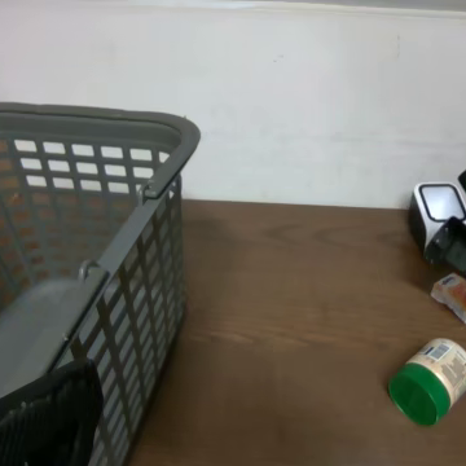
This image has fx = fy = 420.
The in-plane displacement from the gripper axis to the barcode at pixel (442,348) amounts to 168 mm to the right and 261 mm down.
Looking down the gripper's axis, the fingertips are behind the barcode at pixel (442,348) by 307 mm.
